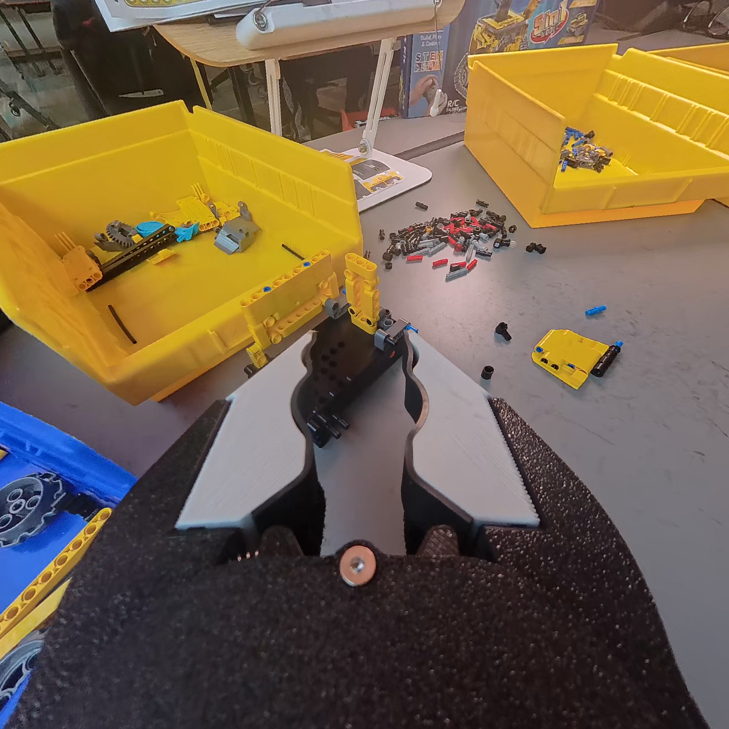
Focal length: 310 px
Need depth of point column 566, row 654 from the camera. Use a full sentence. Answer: Looking through the camera, point column 566, row 654 is about 4.2 centimeters away.
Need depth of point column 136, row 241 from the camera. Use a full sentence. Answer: Looking through the camera, point column 136, row 241 is about 34.8 centimeters away.
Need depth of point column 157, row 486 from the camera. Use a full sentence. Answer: Looking through the camera, point column 157, row 486 is about 6.9 centimeters away.
